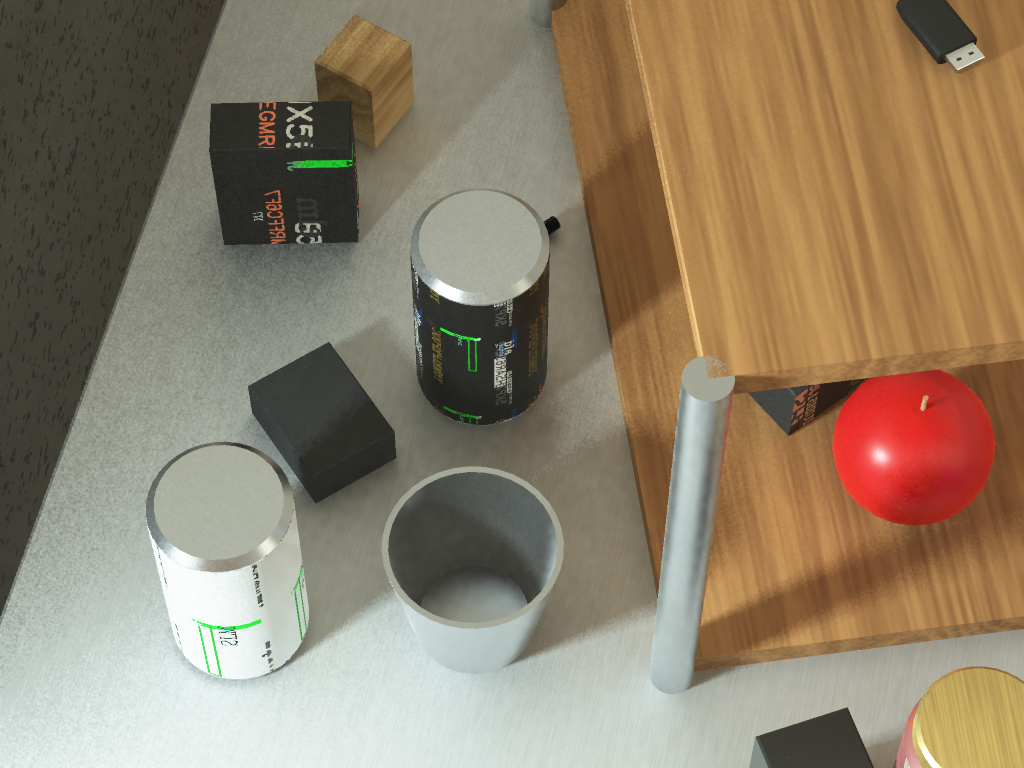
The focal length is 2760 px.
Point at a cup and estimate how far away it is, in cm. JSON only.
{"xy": [473, 564], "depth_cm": 134.6}
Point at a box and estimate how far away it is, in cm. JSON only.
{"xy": [322, 422], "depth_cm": 136.0}
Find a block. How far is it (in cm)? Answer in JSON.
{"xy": [367, 77], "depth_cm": 143.6}
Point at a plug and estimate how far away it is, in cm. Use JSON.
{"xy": [941, 33], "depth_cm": 116.0}
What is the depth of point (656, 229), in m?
1.435
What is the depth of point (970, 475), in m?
1.301
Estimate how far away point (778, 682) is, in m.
1.321
